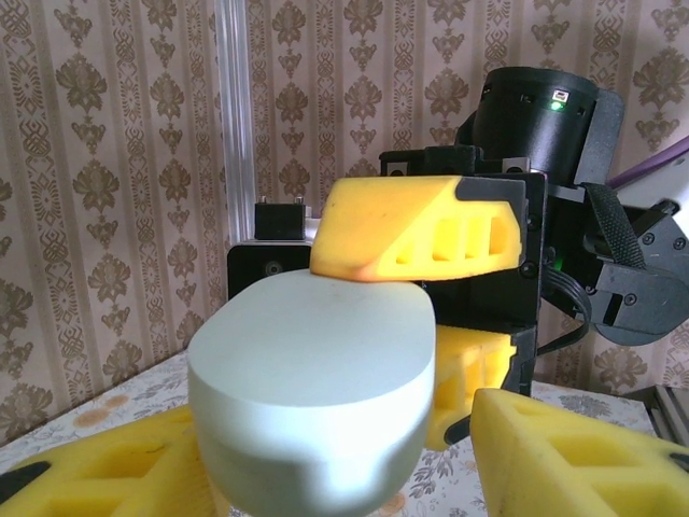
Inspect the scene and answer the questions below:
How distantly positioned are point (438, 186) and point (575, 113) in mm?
149

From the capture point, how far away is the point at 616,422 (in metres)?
0.526

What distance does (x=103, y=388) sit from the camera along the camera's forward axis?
62.1 centimetres

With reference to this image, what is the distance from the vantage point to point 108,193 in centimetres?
60.3

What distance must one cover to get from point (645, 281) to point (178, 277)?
27.37 inches

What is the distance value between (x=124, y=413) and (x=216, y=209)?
393 millimetres

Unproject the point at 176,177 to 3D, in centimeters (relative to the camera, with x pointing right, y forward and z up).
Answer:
(-29.3, 71.2, 14.0)

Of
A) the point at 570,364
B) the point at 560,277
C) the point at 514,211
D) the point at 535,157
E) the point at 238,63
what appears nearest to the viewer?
the point at 514,211

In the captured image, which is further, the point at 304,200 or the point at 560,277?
the point at 304,200

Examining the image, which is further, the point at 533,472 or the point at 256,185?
the point at 256,185

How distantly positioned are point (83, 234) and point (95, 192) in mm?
61

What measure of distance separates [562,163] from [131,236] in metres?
0.621

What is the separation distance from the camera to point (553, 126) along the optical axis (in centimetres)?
20.3

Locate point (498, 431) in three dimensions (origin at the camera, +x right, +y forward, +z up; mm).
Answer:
(28, 77, -32)

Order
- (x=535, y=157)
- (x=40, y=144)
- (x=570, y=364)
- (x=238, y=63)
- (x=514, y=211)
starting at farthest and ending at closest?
(x=238, y=63) > (x=570, y=364) > (x=40, y=144) > (x=535, y=157) > (x=514, y=211)

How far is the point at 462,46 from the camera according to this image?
0.632 meters

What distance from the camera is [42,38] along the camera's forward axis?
19.99 inches

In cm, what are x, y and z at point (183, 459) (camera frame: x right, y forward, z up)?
(-2.6, 6.6, -3.2)

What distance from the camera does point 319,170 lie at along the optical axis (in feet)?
2.532

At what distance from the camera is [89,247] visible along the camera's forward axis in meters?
0.585

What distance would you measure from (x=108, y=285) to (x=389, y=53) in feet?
1.862

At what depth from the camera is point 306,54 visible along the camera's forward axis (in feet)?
2.417

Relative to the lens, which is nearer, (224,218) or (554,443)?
(554,443)
